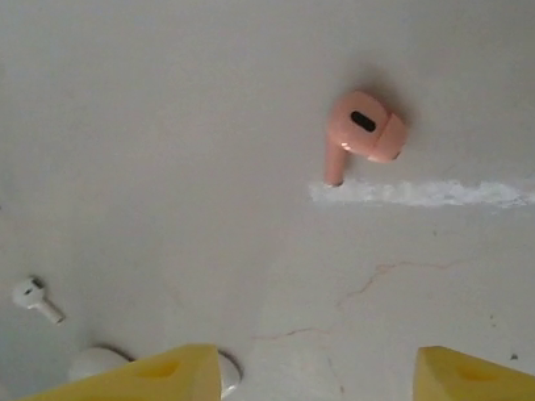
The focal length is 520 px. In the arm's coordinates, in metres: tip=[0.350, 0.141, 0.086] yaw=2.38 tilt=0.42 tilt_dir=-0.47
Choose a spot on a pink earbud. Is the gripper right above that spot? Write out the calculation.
Pink earbud: at (363, 128)
Going straight down, the gripper lands at: (414, 176)
Gap right in the image: about -0.012 m
Gap up in the image: about 0.019 m
Image right, in the arm's axes = (cos(yaw), sin(yaw)) = (cos(2.38), sin(2.38)) = (-0.724, 0.690)
Image up, in the arm's axes = (-sin(yaw), cos(yaw)) = (-0.690, -0.724)
Move = gap right * image right + gap up * image up = -0.012 * (-0.724, 0.690) + 0.019 * (-0.690, -0.724) = (-0.004, -0.022) m
New position = tip + move = (0.350, 0.141) + (-0.004, -0.022) = (0.346, 0.119) m
Distance to move = sqrt((-0.004)^2 + (-0.022)^2) = 0.022 m
Lined up (within 0.02 m)? 0.022 >= 0.02, so no
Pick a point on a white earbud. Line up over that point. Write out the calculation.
White earbud: at (28, 295)
Going straight down, the gripper lands at: (414, 176)
Gap right in the image: about -0.195 m
Gap up in the image: about -0.121 m
Image right, in the arm's axes = (cos(yaw), sin(yaw)) = (cos(2.38), sin(2.38)) = (-0.724, 0.690)
Image up, in the arm's axes = (-sin(yaw), cos(yaw)) = (-0.690, -0.724)
Move = gap right * image right + gap up * image up = -0.195 * (-0.724, 0.690) + (-0.121) * (-0.690, -0.724) = (0.225, -0.047) m
New position = tip + move = (0.350, 0.141) + (0.225, -0.047) = (0.575, 0.094) m
Distance to move = sqrt(0.225^2 + (-0.047)^2) = 0.230 m
Lined up before moving (within 0.02 m)? 0.230 >= 0.02, so no
